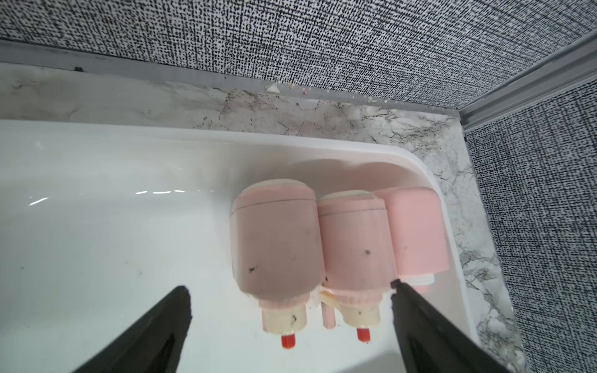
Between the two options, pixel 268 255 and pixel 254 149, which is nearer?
pixel 268 255

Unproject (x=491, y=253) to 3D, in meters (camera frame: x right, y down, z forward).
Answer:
(0.296, 0.100, 0.307)

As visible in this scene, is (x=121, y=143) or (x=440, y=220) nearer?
(x=121, y=143)

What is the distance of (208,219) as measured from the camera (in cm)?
18.6

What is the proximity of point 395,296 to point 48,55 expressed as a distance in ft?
1.060

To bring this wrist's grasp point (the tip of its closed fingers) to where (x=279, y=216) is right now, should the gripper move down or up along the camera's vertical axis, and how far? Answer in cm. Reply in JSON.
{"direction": "up", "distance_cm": 3.2}

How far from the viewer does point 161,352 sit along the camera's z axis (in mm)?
78

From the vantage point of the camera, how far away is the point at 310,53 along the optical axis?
0.801 feet

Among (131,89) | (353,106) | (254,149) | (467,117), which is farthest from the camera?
(467,117)

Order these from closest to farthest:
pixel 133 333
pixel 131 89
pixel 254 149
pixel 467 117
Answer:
pixel 133 333
pixel 254 149
pixel 131 89
pixel 467 117

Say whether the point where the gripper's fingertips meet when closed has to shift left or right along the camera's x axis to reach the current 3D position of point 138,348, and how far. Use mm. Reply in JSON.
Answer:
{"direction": "left", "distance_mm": 49}

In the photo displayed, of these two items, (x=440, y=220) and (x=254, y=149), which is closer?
(x=254, y=149)

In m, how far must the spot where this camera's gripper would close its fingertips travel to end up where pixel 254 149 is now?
0.093

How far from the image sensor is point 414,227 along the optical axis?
6.31 inches

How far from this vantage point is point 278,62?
0.814ft

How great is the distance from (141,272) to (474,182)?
44.6cm

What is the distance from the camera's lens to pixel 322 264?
0.128 meters

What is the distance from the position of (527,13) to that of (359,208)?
0.302m

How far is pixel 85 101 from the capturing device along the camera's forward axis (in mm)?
180

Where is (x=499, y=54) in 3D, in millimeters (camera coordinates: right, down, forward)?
(283, -160, 281)

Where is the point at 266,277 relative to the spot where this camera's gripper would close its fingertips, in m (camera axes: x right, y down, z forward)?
(-0.014, -0.002, 0.017)

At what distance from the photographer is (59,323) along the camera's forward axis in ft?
0.459

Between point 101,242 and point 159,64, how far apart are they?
6.78 inches

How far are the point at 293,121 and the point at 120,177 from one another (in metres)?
0.170

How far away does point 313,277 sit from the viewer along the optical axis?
119 mm

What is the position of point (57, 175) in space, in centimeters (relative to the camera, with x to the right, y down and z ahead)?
(-15.0, -0.3, 13.4)

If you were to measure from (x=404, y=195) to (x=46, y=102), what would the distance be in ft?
0.983
